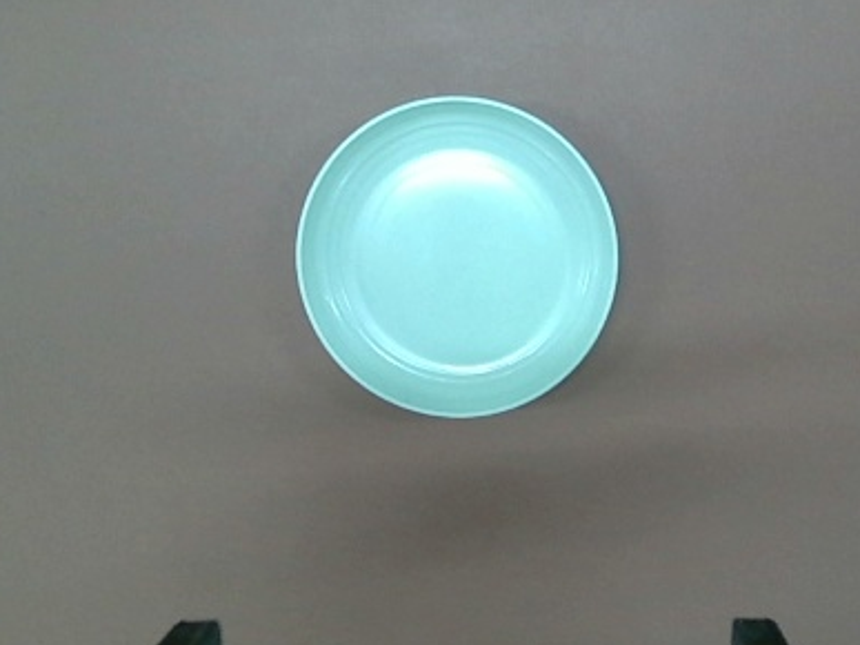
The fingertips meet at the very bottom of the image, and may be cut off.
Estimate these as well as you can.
What's the left-right and up-down distance between where the gripper is pointing and the green plate at [454, 256], in inches? Use signs: + is right and up.
Answer:
[-1.6, 2.5]
Depth of the green plate at [454, 256] from the viewer, in inches?
Answer:
21.6
